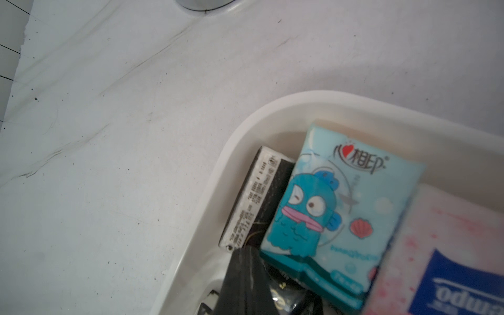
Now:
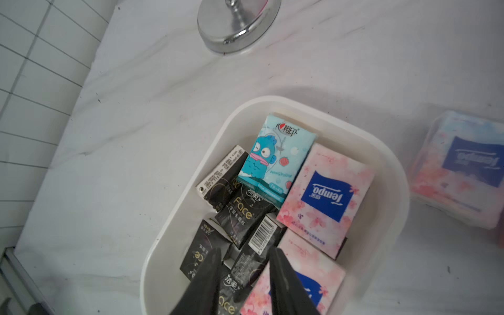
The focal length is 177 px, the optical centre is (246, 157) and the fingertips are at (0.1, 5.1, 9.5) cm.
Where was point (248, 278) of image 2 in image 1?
out of view
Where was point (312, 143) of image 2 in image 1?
[415, 184]
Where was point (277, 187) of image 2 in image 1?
[350, 281]
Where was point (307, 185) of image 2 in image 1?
[419, 280]
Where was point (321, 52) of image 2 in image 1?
out of view
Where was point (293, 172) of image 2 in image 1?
[381, 249]
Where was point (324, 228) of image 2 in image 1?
out of view
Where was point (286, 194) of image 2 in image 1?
[367, 293]
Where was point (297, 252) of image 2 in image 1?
out of view
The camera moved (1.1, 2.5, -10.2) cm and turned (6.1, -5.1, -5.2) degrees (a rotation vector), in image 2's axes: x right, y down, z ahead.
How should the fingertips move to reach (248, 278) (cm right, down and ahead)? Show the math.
Match in image 1: out of view, so can't triangulate
Depth: about 16.6 cm
Right of the camera: about 0.2 cm
Down from the camera: about 10.6 cm
From the fingertips = (right, down, depth) - fingertips = (0.2, 10.6, 16.6) - (0.1, 5.1, 9.5) = (0.1, 5.5, 7.1) cm
Between the fingers? no
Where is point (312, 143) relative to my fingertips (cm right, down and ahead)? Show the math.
Match in image 1: (415, 184)
Lens distortion: small
Without the rotation = (415, 184) rotated by (-6.1, 5.1, 5.2) degrees = (449, 226)
Disparity in x = 449 - 312 = 137 px
Pixels from centre = 449 - 246 = 203 px
Depth = (focal length * move right - pixels from centre * move ahead) / disparity = (177 * 1.1 - 203 * (-10.2)) / 137 = (194.7 - (-2070.6)) / 137 = 2265.3 / 137 = 16.5 cm
Right of the camera = (x - centre x) * depth / focal length = (312 - 246) * 16.5 / 177 = 6.2 cm
Down from the camera = (y - centre y) * depth / focal length = (143 - 157) * 16.5 / 177 = -1.3 cm
From the fingertips = (right, down, depth) - fingertips = (6.2, -1.3, 16.5) - (0.1, 5.1, 9.5) = (6.1, -6.4, 7.0) cm
Between the fingers? no
